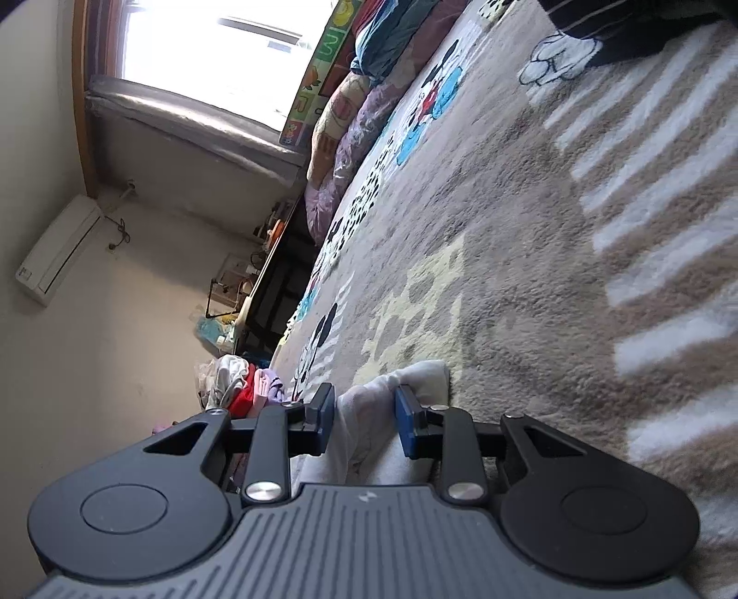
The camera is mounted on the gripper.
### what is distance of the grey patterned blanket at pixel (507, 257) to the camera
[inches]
5.6 in

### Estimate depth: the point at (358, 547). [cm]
4.4 cm

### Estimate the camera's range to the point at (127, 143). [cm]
164.6 cm

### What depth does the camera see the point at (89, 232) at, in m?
1.799 m

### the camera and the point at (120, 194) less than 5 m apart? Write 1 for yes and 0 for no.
1

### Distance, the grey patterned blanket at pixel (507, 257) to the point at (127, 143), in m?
2.478 m

